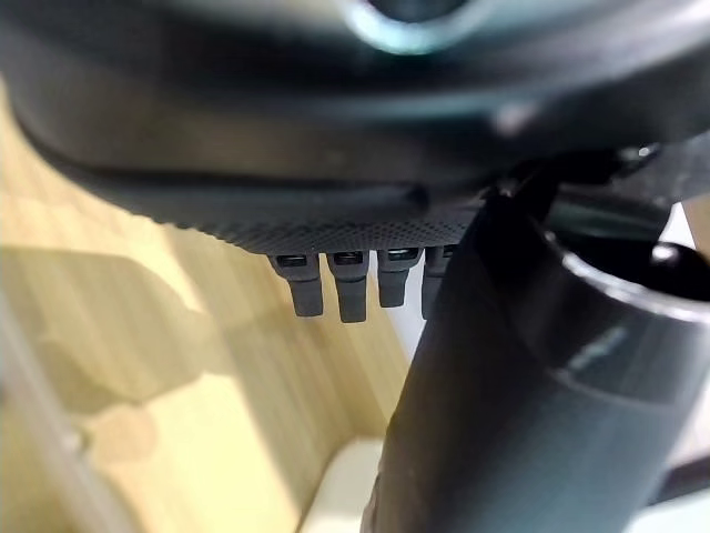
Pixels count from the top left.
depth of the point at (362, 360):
14 inches
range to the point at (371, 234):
3 inches
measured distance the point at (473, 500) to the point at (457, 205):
2 inches
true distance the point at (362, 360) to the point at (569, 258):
13 inches
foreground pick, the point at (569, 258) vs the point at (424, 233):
the point at (569, 258)
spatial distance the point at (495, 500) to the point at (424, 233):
2 inches
